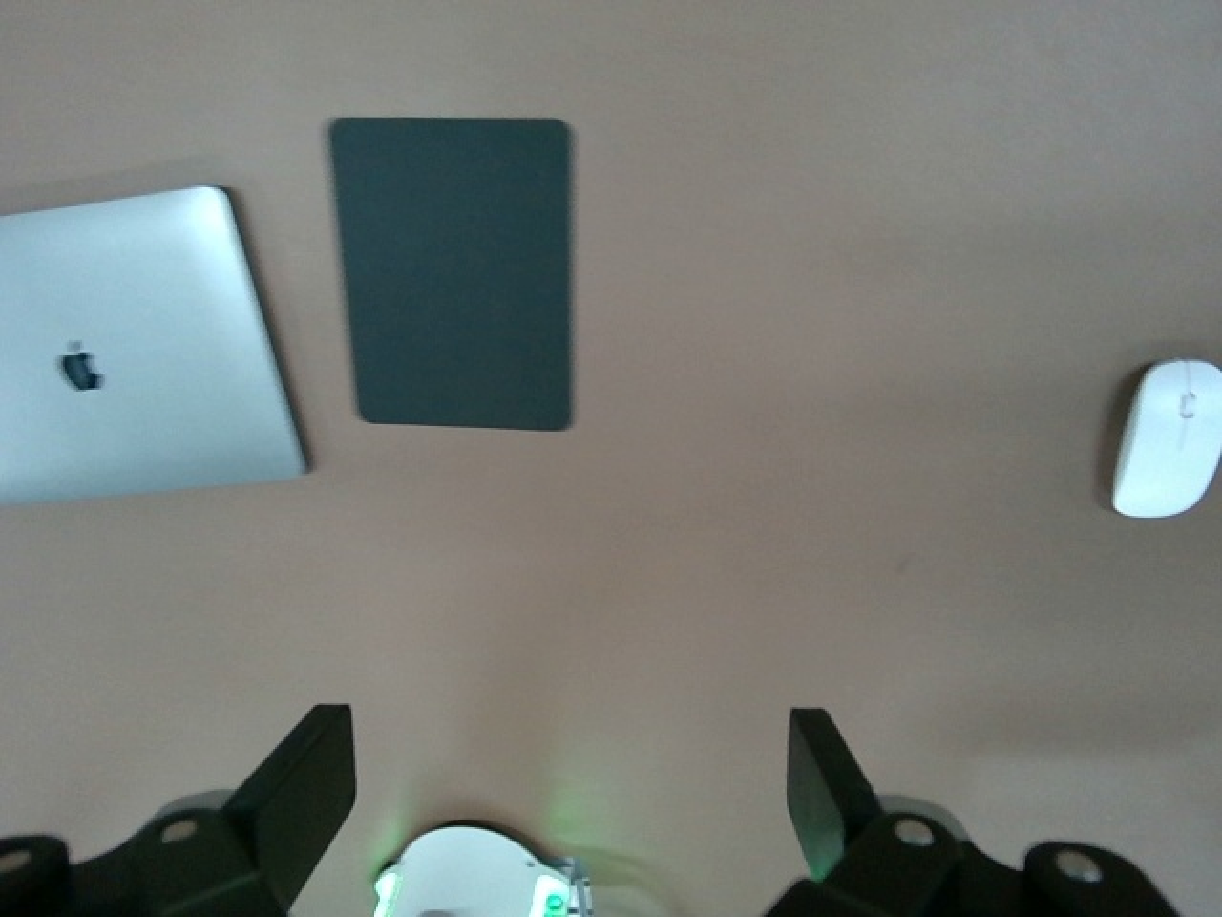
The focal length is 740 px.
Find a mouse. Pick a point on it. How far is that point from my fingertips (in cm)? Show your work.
Where the fingertips would meet: at (570, 746), depth ≈ 16.4 cm
Mouse: at (1169, 438), depth ≈ 48.8 cm
Ahead = object depth − fingertip depth = 48.8 − 16.4 = 32.4 cm
Right of the fingertips ≈ 37.8 cm
Down from the fingertips ≈ -8.1 cm
Straight-line distance = √(ahead² + right² + down²) = √(32.4² + 37.8² + (-8.1)²) = 50.4 cm
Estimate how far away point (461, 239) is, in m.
0.499
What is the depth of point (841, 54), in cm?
44.6
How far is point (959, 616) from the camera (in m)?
0.577
